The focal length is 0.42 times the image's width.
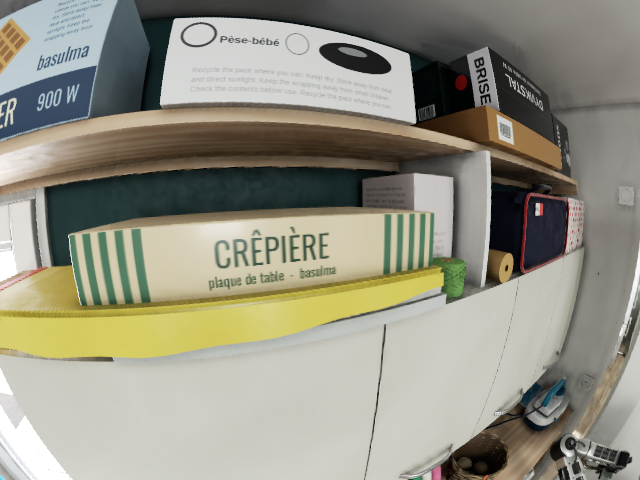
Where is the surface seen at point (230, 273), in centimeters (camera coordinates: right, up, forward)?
(-9.6, -3.6, 27.6)

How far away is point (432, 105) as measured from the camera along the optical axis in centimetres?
57.6

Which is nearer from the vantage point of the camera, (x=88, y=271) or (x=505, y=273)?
(x=88, y=271)

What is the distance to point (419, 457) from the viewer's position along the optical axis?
48.9 cm

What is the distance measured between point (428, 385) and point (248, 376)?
34.3 centimetres

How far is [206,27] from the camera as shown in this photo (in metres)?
0.240

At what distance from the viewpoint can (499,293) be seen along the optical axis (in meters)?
0.477

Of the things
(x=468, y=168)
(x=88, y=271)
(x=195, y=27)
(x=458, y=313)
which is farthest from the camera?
(x=468, y=168)

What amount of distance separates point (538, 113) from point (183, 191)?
931mm

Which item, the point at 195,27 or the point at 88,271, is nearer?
the point at 88,271

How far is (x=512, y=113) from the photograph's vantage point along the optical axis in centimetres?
44.8

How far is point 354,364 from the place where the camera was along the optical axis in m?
0.351

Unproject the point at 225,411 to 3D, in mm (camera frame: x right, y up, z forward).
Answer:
(-125, -227, 288)

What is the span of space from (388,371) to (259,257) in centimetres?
27.4

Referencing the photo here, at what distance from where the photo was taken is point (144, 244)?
0.236 metres

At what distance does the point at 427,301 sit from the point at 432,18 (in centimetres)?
68.2

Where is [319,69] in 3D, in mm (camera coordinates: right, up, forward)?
(-1, 224, 303)

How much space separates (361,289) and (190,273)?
19.8 centimetres

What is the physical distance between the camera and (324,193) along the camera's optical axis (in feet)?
2.081

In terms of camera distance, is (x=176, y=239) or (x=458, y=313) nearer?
(x=176, y=239)

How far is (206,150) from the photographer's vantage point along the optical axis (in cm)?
44.5

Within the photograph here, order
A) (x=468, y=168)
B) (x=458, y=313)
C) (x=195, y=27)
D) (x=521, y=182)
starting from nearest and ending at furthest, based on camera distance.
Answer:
1. (x=195, y=27)
2. (x=458, y=313)
3. (x=468, y=168)
4. (x=521, y=182)

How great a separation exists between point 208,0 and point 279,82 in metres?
0.422
